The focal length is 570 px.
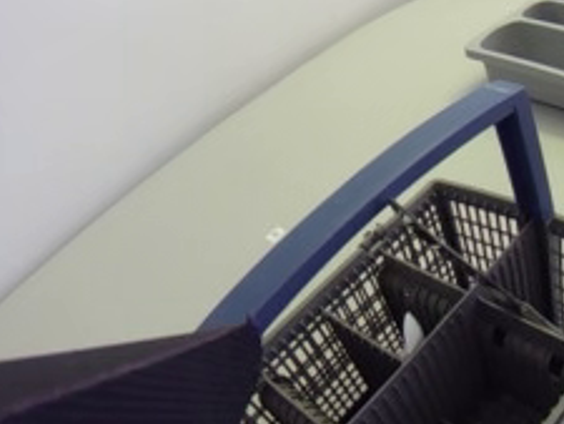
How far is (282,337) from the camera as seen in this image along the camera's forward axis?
302 mm

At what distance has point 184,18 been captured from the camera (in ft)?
2.352

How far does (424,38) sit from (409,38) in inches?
0.99

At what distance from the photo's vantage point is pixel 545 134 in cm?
51.0

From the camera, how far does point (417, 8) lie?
2.772ft

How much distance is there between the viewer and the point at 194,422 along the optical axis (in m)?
0.085

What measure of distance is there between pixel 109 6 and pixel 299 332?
522 millimetres

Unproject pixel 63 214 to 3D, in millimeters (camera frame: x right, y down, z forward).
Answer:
(-290, 5, 712)

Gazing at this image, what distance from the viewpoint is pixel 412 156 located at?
0.665 ft

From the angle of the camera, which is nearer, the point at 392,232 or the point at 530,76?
the point at 392,232

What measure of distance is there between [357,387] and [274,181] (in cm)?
32.8

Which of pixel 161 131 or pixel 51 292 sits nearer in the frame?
pixel 51 292

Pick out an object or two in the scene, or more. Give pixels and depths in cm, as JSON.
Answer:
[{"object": "basket", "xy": [444, 397], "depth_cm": 27.9}]

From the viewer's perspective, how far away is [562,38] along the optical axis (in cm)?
54.2

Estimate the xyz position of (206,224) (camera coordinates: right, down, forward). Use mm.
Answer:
(-82, 14, 614)

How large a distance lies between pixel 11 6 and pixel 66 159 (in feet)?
0.668

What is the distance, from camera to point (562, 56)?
0.554 m

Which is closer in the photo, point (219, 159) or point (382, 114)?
point (382, 114)
